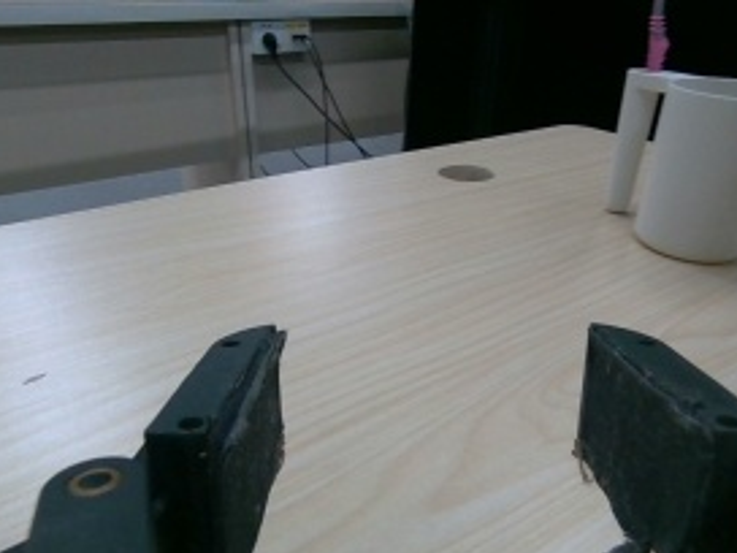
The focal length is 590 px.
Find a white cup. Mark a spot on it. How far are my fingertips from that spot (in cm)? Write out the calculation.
Where the fingertips would meet: at (437, 365), depth ≈ 11.4 cm
White cup: at (732, 117), depth ≈ 31.3 cm
Forward = object depth − fingertip depth = 31.3 − 11.4 = 19.9 cm
Right of the fingertips ≈ 17.5 cm
Down from the fingertips ≈ -11.9 cm
Distance = √(forward² + right² + down²) = √(19.9² + 17.5² + (-11.9)²) = 29.0 cm
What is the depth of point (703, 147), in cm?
32.7
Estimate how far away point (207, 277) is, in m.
0.33
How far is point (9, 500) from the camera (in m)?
0.19
